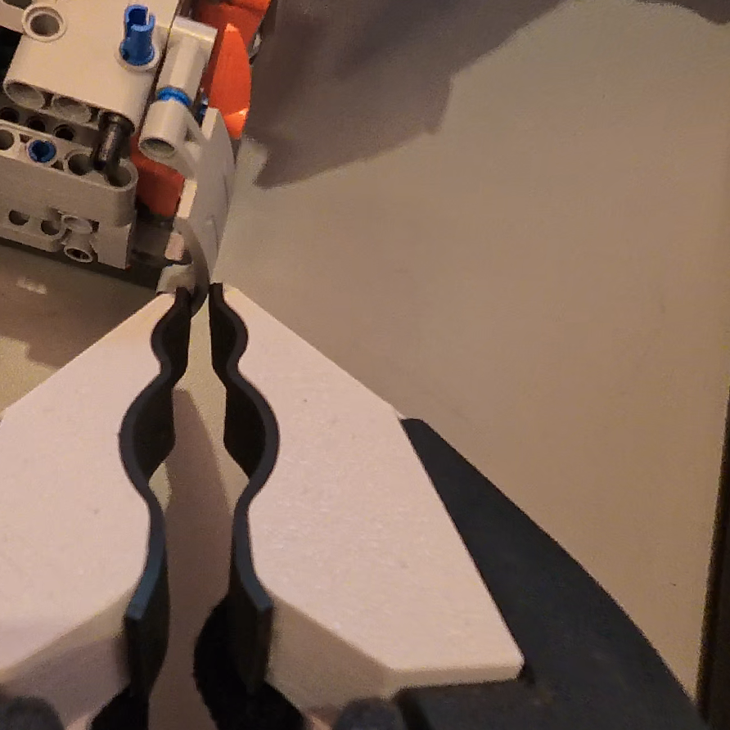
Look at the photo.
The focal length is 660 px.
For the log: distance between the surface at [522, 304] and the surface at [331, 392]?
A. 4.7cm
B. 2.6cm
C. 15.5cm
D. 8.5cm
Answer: C
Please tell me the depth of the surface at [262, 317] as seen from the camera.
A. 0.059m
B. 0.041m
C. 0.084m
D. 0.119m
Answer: D
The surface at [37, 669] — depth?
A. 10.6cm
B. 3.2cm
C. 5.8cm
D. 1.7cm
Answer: C
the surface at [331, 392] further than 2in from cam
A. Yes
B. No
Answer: A
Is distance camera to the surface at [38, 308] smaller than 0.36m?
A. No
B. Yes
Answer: B
